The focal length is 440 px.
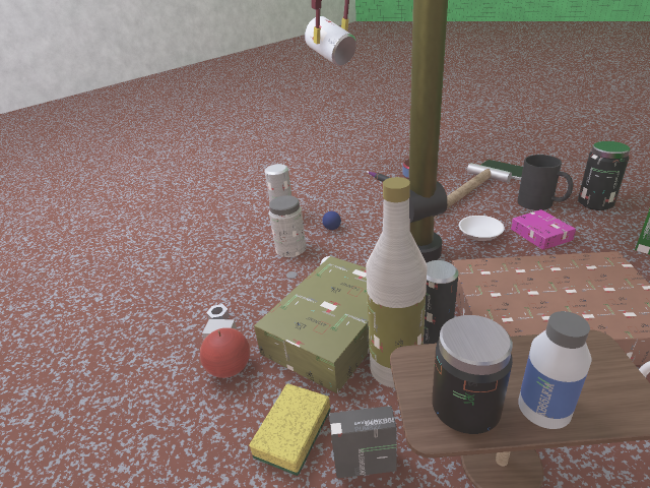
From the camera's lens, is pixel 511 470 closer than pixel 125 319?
Yes

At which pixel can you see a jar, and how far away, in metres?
(287, 226), 0.870 metres

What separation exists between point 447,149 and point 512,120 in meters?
0.347

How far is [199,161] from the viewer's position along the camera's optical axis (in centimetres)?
143.4

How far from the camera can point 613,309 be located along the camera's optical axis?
63.9 centimetres

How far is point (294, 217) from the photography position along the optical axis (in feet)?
2.839

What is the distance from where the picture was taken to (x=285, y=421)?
559 mm

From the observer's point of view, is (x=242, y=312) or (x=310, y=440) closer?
(x=310, y=440)

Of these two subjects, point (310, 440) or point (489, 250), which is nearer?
point (310, 440)

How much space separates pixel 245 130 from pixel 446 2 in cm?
113.8

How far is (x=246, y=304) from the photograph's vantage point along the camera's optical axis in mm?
804

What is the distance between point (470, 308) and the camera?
667 mm

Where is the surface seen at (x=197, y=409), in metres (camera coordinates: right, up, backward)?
(-0.180, -0.234, -0.620)

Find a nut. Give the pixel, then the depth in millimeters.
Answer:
(218,312), 785 millimeters

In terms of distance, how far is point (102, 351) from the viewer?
0.734m

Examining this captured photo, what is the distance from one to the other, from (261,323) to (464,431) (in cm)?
35.2

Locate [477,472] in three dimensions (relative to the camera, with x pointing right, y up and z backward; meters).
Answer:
(0.176, -0.262, -0.504)

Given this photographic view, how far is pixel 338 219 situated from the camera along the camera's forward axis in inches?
38.45

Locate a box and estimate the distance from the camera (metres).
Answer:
(364, 441), 0.484 metres

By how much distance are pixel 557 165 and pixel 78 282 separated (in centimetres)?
106.1
